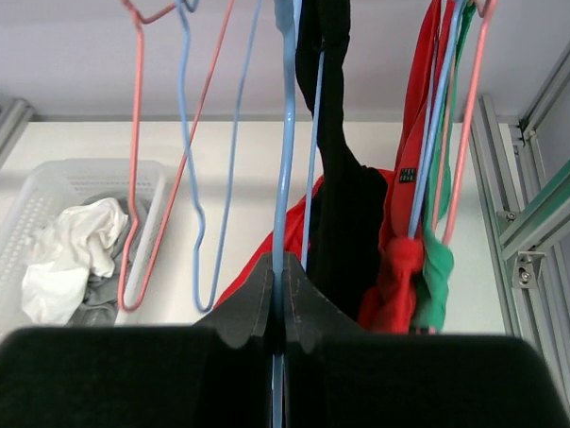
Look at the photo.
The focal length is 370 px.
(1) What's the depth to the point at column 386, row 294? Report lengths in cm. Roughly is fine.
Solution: Maybe 23 centimetres.
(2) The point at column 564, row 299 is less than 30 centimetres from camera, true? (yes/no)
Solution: No.
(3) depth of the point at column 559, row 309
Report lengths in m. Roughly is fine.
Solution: Maybe 0.50 metres.
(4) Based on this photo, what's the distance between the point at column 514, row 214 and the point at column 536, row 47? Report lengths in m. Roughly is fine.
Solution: My estimate is 0.28 metres.
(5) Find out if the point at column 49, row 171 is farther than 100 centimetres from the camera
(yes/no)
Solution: No.
